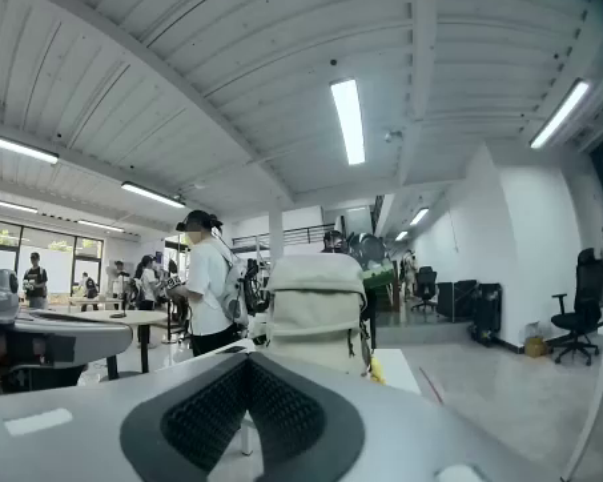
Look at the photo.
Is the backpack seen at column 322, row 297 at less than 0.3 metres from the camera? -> Nope
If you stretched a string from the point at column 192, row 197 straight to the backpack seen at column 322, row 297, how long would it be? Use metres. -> Around 3.77 metres
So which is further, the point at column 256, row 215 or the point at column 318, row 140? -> The point at column 256, row 215
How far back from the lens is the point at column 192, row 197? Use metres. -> Around 3.47 metres
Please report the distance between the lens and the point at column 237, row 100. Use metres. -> Around 1.74 metres
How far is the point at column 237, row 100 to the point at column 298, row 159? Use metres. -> Around 1.32 metres
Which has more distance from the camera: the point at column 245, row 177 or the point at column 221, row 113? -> The point at column 245, row 177
